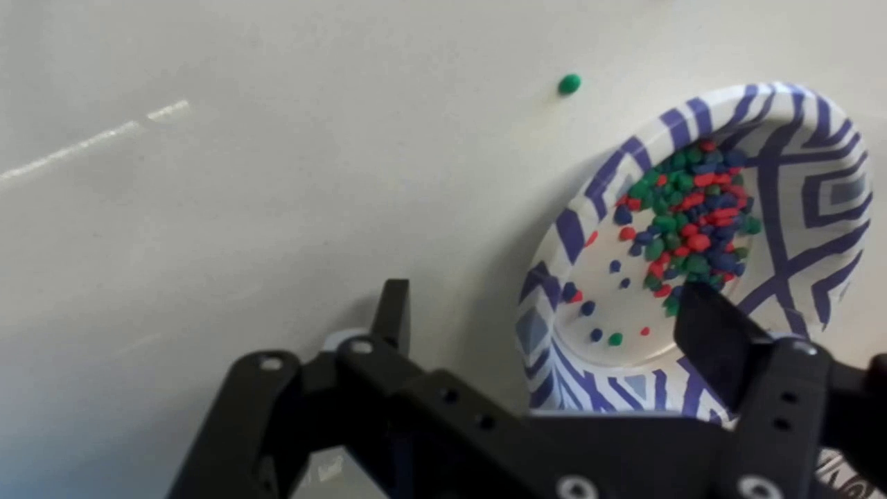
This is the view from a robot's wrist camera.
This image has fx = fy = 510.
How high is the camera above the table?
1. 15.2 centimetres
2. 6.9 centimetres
1.
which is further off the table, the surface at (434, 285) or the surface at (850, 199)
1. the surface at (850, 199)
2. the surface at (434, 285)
1.
